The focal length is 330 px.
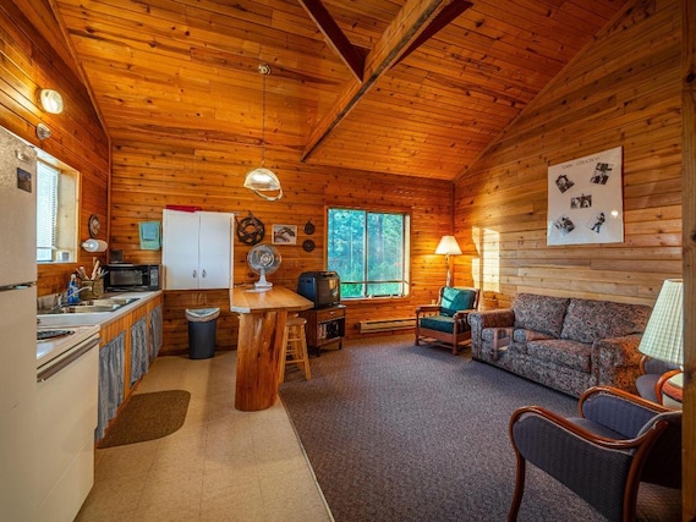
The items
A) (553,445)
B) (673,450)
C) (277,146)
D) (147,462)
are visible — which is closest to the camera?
(673,450)

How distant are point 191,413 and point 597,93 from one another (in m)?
5.24

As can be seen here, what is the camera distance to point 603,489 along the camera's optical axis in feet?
4.12

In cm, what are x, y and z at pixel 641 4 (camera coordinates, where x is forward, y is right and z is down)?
(336, 294, -257)

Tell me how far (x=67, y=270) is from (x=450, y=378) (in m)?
3.94

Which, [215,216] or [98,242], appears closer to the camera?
[98,242]

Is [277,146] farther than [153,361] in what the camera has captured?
Yes

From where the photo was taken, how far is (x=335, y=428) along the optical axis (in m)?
2.54

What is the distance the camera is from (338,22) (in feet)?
10.4

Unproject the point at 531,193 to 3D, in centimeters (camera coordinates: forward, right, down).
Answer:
(446, 245, -89)

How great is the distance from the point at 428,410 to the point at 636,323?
2187 mm

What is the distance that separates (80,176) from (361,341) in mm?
4004

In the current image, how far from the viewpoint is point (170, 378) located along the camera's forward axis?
3.55 m

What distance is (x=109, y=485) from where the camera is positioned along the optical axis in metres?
1.88

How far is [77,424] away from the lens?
4.97ft

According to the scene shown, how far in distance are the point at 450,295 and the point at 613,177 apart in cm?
239

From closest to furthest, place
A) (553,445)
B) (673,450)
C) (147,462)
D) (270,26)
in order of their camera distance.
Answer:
(673,450) → (553,445) → (147,462) → (270,26)

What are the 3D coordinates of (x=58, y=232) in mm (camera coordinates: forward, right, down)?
(3142, -2753, -266)

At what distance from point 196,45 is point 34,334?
319cm

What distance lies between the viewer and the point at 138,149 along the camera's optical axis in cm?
430

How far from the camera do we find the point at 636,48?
134 inches

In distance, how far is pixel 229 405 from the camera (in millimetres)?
2918

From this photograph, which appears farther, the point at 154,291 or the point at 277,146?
the point at 277,146
